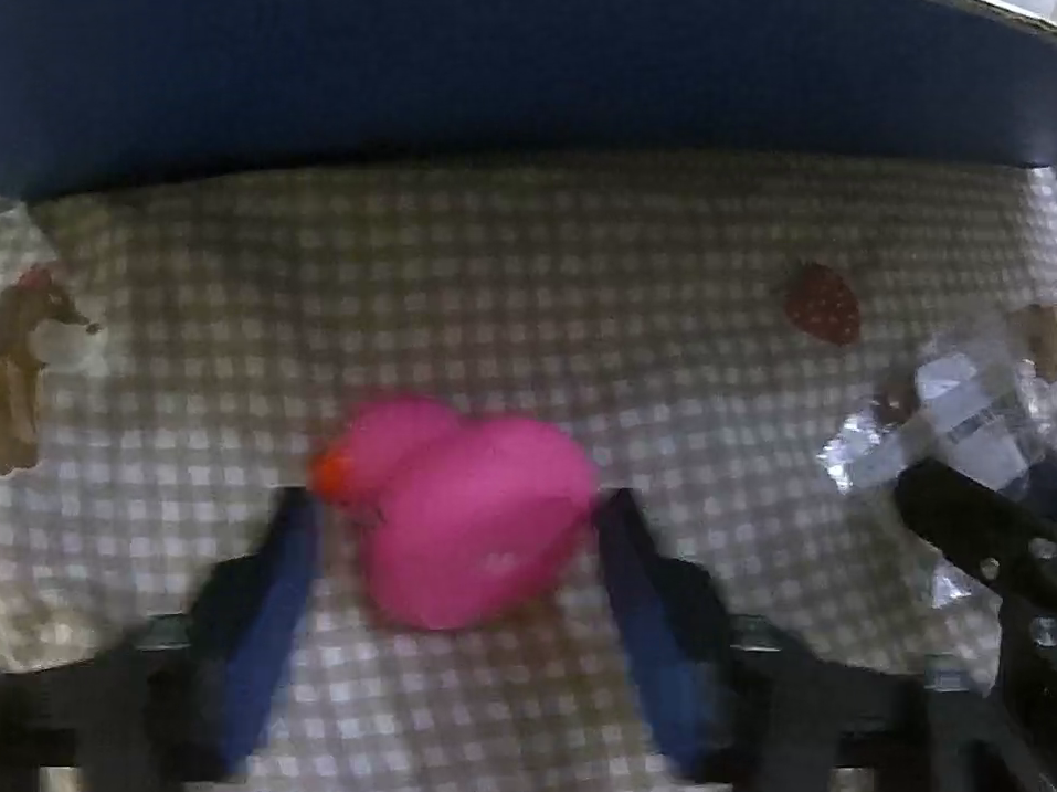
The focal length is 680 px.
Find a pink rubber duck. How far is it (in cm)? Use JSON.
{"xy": [467, 510], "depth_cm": 10.4}
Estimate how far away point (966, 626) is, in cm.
12.1
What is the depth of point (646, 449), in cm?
14.2
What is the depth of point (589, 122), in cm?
12.2
